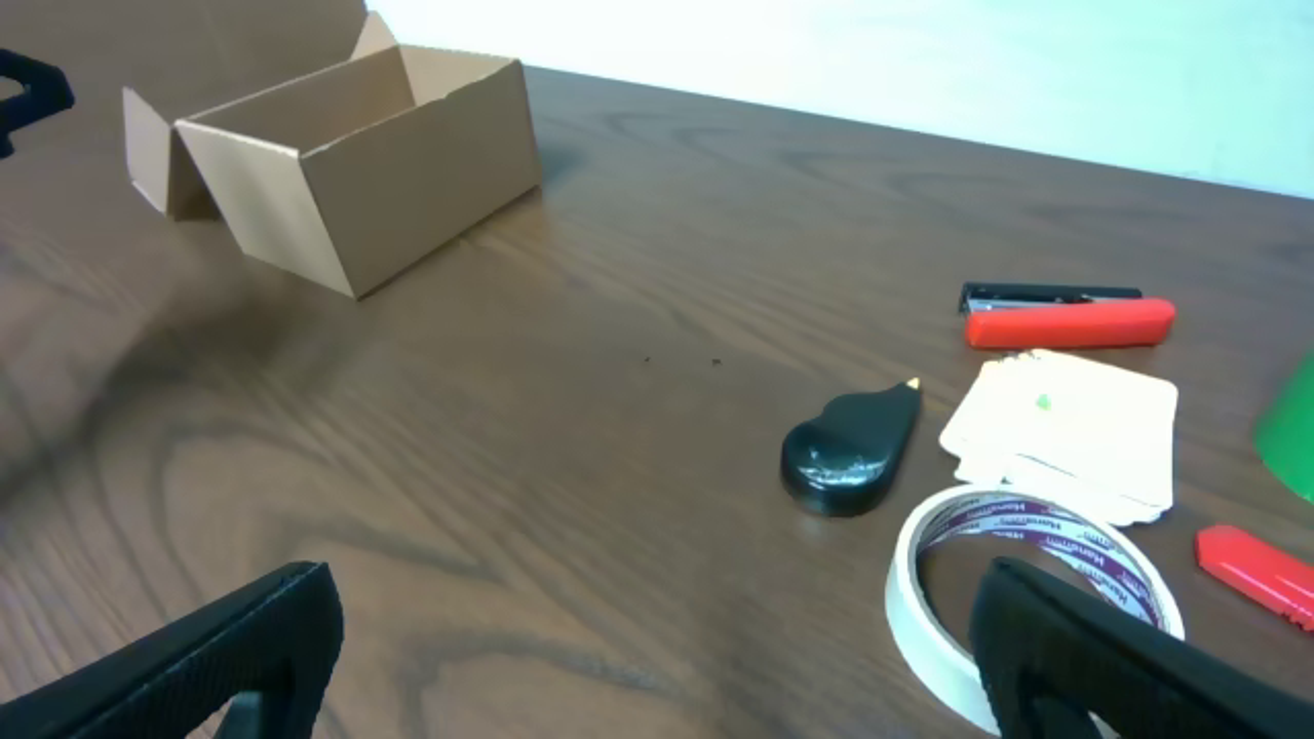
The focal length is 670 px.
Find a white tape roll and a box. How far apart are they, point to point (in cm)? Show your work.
White tape roll: at (1033, 516), depth ≈ 26.0 cm
Box: at (366, 157), depth ≈ 40.2 cm
Gap across the image ≈ 37.2 cm
Depth gap = 40.2 - 26.0 = 14.2 cm
Total distance = sqrt(gap across the image^2 + depth gap^2) = sqrt(37.2^2 + 14.2^2) = 39.8 cm
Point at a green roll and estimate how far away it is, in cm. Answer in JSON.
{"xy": [1284, 432], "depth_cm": 28.5}
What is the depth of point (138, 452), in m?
0.339
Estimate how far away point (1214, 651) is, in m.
0.231
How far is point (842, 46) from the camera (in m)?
0.592
